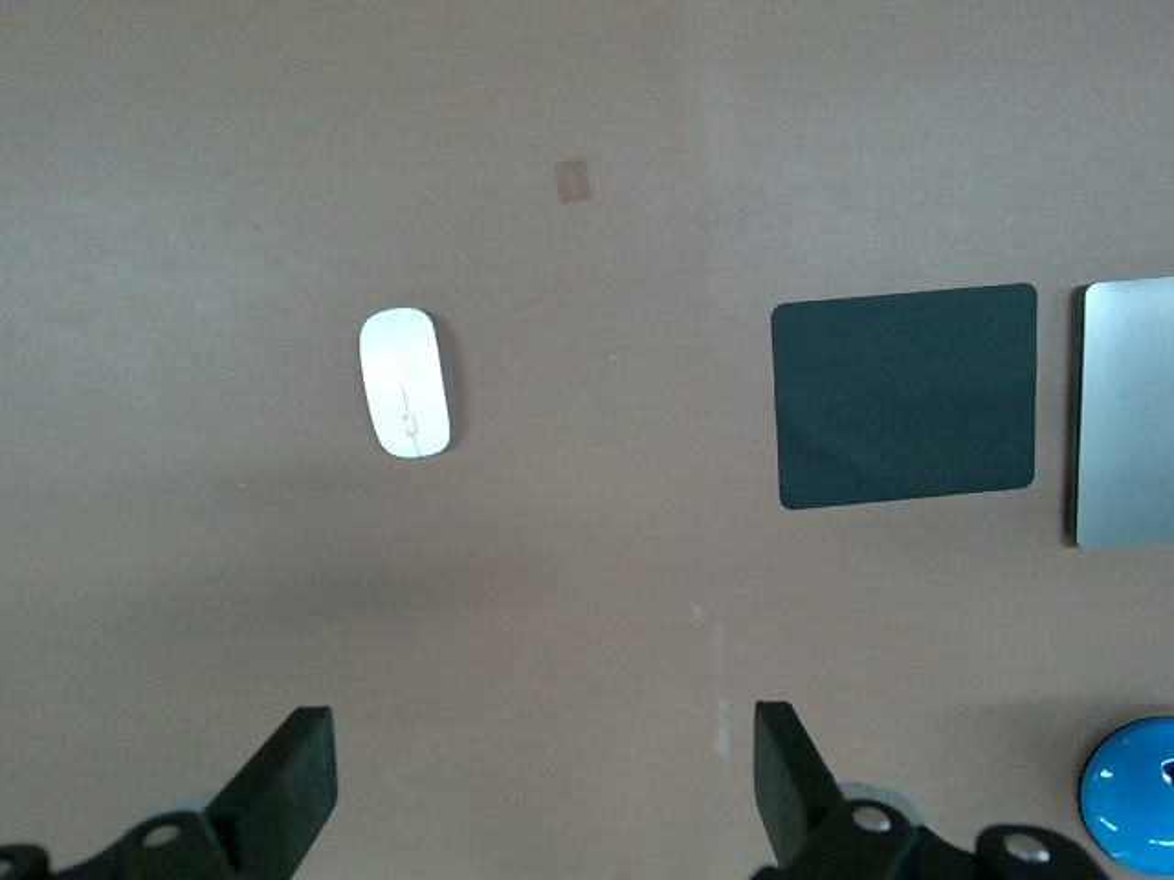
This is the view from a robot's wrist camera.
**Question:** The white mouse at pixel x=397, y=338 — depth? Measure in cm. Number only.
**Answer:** 53.4

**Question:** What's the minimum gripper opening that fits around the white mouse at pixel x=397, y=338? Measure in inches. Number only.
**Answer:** 2.3

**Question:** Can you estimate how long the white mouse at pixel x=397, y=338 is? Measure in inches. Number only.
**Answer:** 4.4

